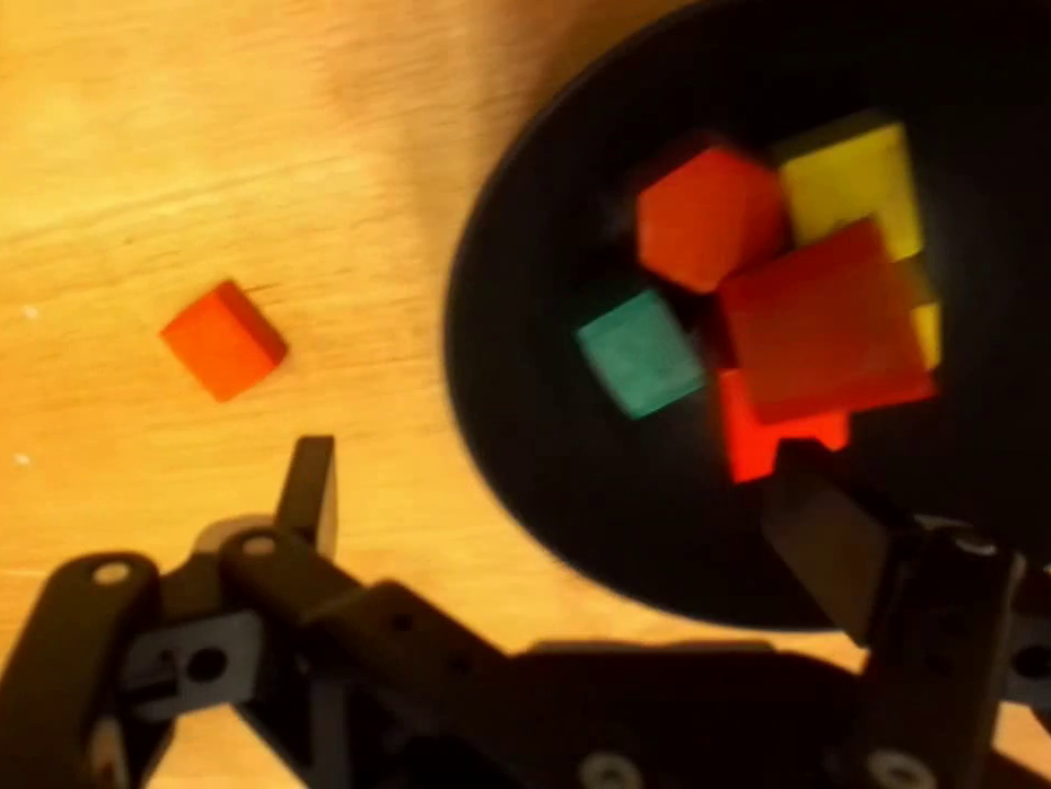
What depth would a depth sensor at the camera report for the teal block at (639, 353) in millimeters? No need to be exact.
225 mm.
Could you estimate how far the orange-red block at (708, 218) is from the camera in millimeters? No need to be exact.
I'd estimate 211 mm.
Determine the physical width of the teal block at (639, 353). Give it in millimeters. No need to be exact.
About 27 mm, judging by the image.
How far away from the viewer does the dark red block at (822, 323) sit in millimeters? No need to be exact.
Estimated at 191 mm.
